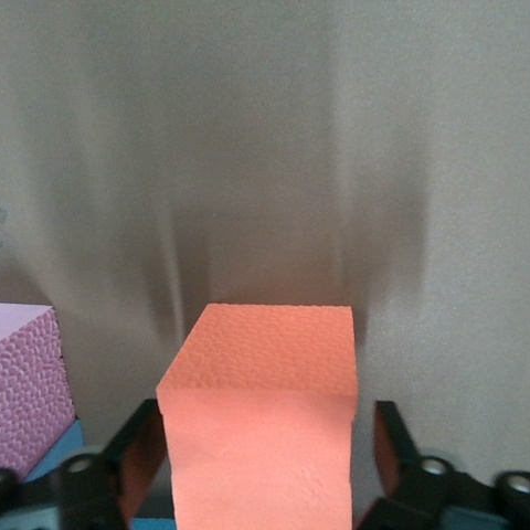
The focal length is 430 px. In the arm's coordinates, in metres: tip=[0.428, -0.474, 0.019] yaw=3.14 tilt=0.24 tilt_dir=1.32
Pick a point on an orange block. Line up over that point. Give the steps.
Orange block: at (256, 392)
Going straight down, the gripper lands at: (269, 431)
Gap right in the image ≈ 0.003 m
Gap up in the image ≈ 0.040 m
Image right, in the arm's axes = (cos(yaw), sin(yaw)) = (cos(3.14), sin(3.14)) = (-1.000, 0.002)
Image up, in the arm's axes = (-sin(yaw), cos(yaw)) = (-0.002, -1.000)
Move = gap right × image right + gap up × image up = 0.003 × (-1.000, 0.002) + 0.040 × (-0.002, -1.000) = (-0.003, -0.040) m
Target = tip + move = (0.428, -0.474) + (-0.003, -0.040) = (0.425, -0.514) m
Length of the move = √((-0.003)² + (-0.040)²) = 0.040 m
Lined up before moving (within 0.02 m)? 0.040 ≥ 0.02, so no
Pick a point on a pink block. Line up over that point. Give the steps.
Pink block: at (3, 391)
Going straight down, the gripper lands at: (269, 431)
Gap right in the image ≈ -0.099 m
Gap up in the image ≈ 0.020 m
Image right, in the arm's axes = (cos(yaw), sin(yaw)) = (cos(3.14), sin(3.14)) = (-1.000, 0.002)
Image up, in the arm's axes = (-sin(yaw), cos(yaw)) = (-0.002, -1.000)
Move = gap right × image right + gap up × image up = -0.099 × (-1.000, 0.002) + 0.020 × (-0.002, -1.000) = (0.099, -0.020) m
Target = tip + move = (0.428, -0.474) + (0.099, -0.020) = (0.527, -0.494) m
Length of the move = √(0.099² + (-0.020)²) = 0.101 m
Lined up before moving (within 0.02 m)? 0.101 ≥ 0.02, so no
